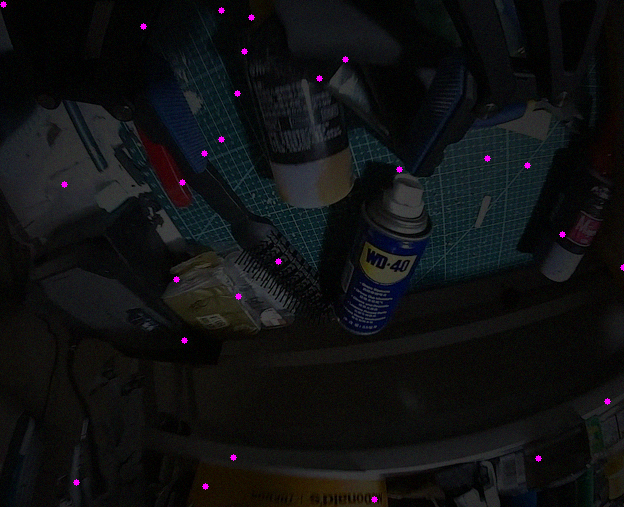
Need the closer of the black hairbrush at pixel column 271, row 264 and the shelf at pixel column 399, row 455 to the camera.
shelf

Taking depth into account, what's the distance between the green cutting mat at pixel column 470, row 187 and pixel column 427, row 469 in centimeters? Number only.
17.7

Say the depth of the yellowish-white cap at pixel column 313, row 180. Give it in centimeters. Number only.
12.8

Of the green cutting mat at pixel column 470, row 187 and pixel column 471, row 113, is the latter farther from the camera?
No.

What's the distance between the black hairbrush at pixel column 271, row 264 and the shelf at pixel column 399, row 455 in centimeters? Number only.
15.4

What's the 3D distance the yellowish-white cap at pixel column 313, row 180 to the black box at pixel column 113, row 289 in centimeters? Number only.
16.5

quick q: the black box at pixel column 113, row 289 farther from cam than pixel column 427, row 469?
Yes.

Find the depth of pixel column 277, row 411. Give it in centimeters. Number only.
26.0

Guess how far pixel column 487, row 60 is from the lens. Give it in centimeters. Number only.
4.9

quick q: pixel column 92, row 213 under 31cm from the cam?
Yes.

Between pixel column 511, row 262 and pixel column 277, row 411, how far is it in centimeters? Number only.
25.6

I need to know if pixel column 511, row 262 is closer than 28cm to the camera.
Yes.

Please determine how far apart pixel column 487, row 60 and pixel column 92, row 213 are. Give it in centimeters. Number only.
25.5

